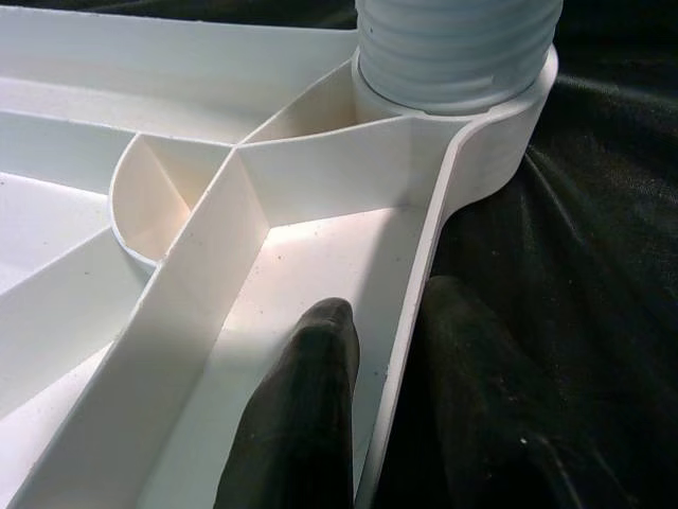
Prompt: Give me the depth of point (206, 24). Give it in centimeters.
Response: Roughly 17.5 cm from the viewpoint.

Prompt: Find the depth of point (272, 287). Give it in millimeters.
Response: It's roughly 136 mm from the lens.

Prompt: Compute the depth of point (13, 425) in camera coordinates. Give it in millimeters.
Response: 120 mm, roughly.

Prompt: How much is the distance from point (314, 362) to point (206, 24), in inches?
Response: Just about 6.3 in.

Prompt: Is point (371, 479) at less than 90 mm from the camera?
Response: Yes

